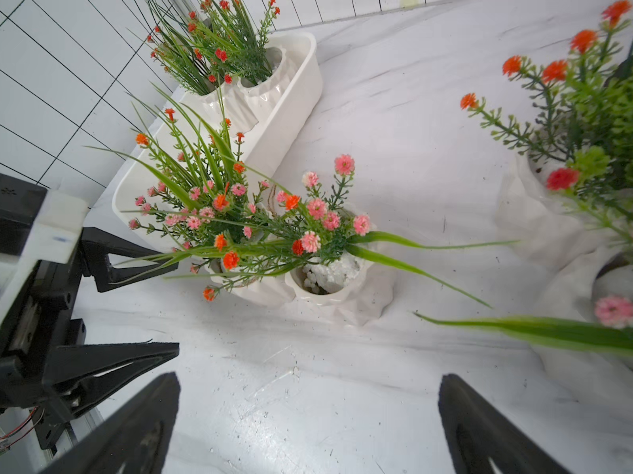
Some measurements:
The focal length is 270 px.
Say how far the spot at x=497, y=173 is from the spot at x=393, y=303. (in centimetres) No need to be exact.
Estimated: 16 centimetres.
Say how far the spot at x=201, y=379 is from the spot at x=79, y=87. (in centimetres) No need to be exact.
Estimated: 66 centimetres.
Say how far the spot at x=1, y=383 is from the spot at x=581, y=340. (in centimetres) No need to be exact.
Estimated: 31 centimetres.
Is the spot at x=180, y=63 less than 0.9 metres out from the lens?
yes
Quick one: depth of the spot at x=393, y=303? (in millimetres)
Estimated at 256 millimetres.
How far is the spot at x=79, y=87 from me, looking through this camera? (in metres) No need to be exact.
Its depth is about 0.56 metres.
